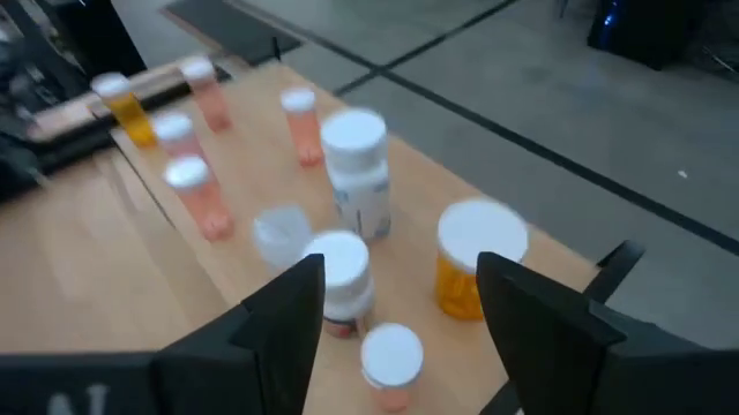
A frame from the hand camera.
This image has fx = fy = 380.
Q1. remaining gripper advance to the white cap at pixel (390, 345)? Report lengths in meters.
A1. Estimated 0.048 m.

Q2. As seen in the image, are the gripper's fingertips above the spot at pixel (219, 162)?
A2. No.

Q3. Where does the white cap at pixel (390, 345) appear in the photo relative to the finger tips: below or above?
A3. The white cap at pixel (390, 345) appears below the finger tips in the photo.

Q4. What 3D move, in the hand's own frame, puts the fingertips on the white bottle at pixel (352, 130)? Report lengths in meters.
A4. The gripper should go 0.019 m to the left, 0.020 m up and 0.125 m forward.

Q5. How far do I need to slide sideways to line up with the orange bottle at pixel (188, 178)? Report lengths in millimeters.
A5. Roughly 126 mm to the left.

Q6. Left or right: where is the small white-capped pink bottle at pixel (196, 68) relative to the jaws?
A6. Left, that's it.

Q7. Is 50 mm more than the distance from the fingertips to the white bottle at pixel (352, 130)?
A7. No.

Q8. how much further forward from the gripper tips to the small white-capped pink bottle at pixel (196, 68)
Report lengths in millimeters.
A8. Something like 288 mm.

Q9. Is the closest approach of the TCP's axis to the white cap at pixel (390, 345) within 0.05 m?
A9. No.

